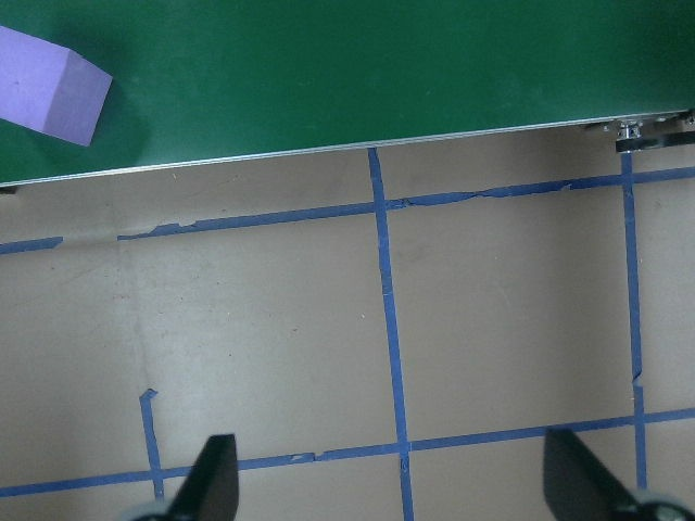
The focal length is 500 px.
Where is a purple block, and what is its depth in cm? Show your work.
Location: (54, 91)
Opposite edges: (30, 128), (58, 46)
Apparent span = √((58 - 30)² + (128 - 46)²) = 87 px
Real span ≈ 5.7 cm
Distance = focal length × real span / apparent span = 500 × 5.7 / 87 = 32.8 cm
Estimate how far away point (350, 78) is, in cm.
38.7
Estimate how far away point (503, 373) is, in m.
0.50
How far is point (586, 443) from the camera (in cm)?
50.5
